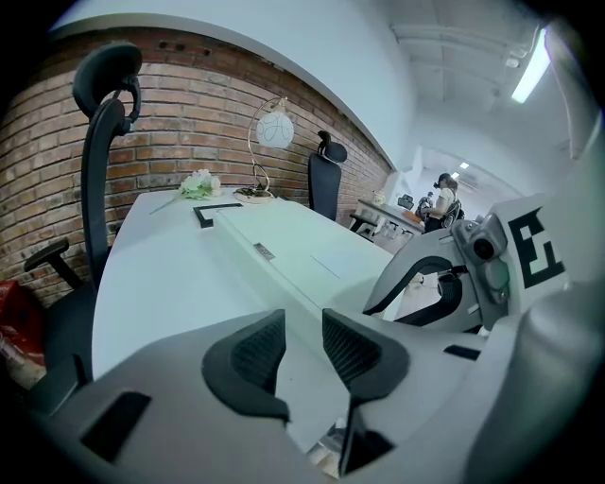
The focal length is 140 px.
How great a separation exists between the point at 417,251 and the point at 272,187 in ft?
2.905

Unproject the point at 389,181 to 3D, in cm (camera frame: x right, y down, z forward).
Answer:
(161.8, -111.8, 228.9)

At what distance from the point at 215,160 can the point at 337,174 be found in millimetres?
839

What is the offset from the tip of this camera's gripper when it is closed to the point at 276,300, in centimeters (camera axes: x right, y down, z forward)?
(-3.9, 1.7, 5.4)

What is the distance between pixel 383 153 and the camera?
1.541m

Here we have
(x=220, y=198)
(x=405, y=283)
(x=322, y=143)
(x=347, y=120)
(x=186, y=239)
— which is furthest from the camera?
(x=347, y=120)

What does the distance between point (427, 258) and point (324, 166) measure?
0.885 m

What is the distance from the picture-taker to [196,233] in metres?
0.267

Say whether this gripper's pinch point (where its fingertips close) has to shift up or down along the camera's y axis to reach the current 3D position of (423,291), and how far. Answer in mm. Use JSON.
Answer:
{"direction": "down", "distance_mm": 618}

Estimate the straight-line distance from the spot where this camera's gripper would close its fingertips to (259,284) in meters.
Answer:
0.098

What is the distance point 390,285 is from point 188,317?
22.3 cm

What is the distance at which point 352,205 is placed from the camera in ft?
5.917

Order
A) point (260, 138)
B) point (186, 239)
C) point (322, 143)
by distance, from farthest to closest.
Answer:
point (322, 143), point (260, 138), point (186, 239)

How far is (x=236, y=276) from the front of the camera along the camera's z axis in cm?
20.8

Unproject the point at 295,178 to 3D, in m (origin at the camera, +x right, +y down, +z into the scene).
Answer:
(-0.049, -0.450, 0.949)

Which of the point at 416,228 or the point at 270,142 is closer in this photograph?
the point at 270,142

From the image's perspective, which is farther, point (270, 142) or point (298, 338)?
point (270, 142)

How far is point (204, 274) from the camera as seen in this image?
19.2 cm

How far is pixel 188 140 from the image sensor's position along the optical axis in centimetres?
42.9

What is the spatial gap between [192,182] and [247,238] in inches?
15.77

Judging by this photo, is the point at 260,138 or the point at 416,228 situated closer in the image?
the point at 260,138

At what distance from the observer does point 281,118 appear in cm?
37.5

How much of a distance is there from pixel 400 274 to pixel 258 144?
32.98 inches

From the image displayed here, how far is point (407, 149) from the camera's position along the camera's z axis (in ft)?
6.253

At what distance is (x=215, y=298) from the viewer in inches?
6.57

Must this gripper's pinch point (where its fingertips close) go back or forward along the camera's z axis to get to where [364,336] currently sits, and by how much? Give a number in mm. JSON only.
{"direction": "back", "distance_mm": 43}

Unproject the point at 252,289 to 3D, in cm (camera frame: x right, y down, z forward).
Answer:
(-7.1, 6.9, 19.4)
